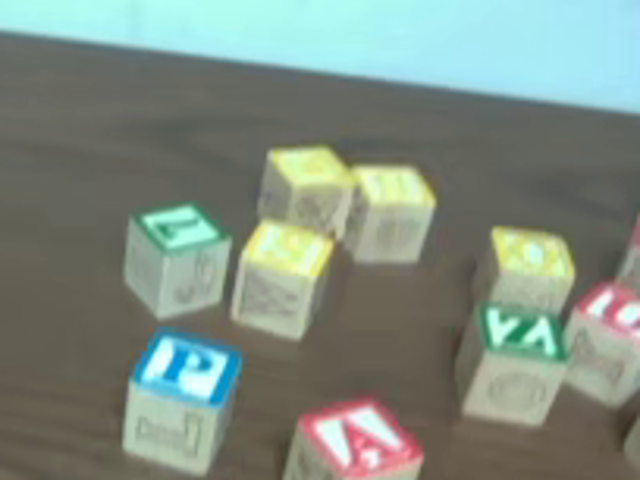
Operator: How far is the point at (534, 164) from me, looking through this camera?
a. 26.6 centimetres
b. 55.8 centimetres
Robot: b
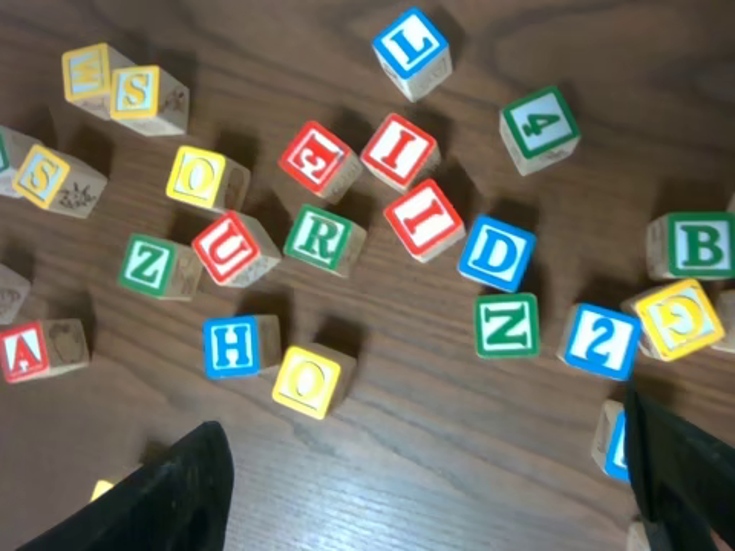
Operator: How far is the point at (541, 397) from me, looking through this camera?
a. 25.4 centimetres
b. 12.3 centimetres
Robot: a
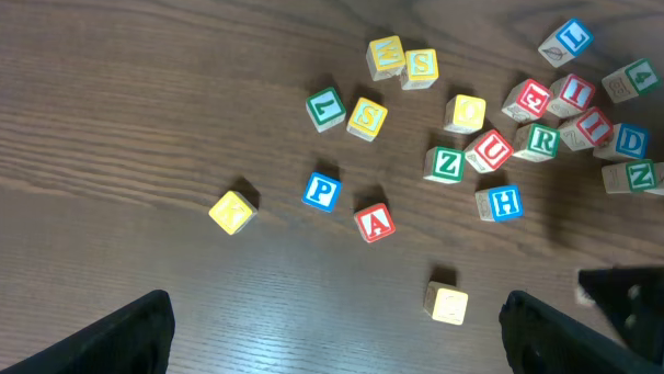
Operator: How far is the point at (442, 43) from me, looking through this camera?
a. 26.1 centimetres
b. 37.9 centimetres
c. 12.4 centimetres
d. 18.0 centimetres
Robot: b
